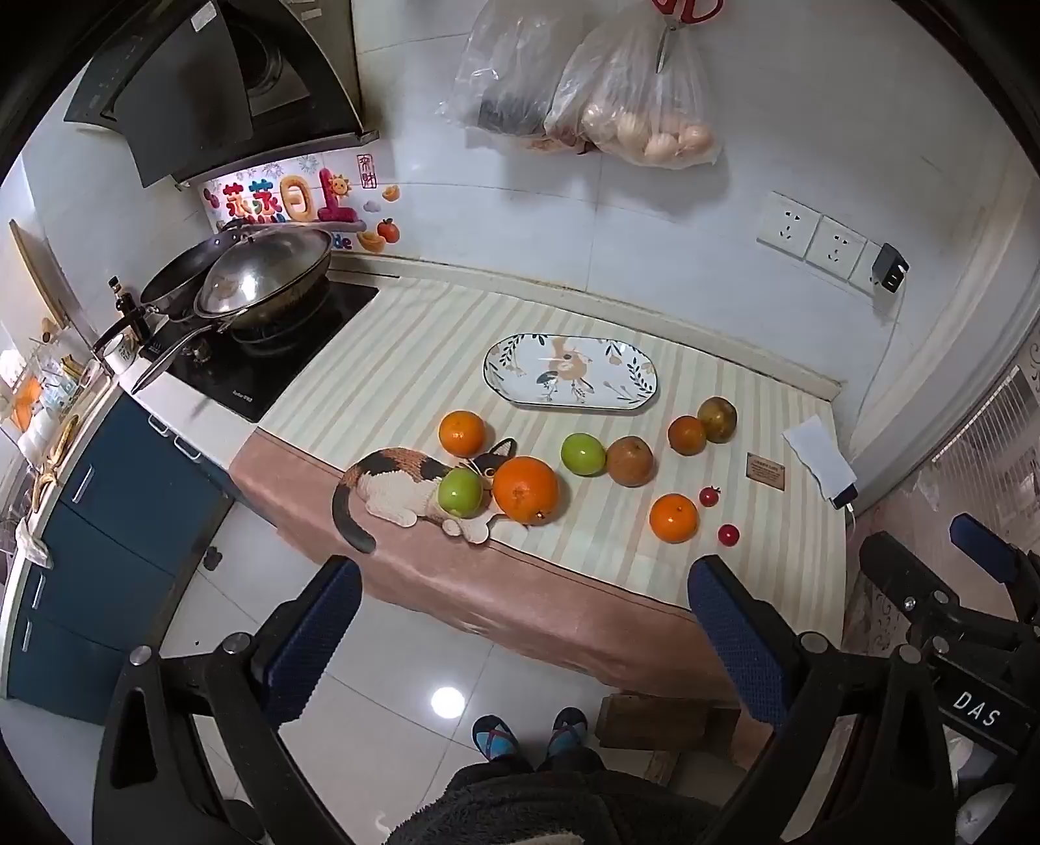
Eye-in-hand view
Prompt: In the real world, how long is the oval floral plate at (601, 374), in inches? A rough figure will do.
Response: Somewhere around 11 inches.

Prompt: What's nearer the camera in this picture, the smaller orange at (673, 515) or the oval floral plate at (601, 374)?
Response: That's the smaller orange.

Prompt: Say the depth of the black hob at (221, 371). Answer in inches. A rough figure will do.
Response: Roughly 26 inches.

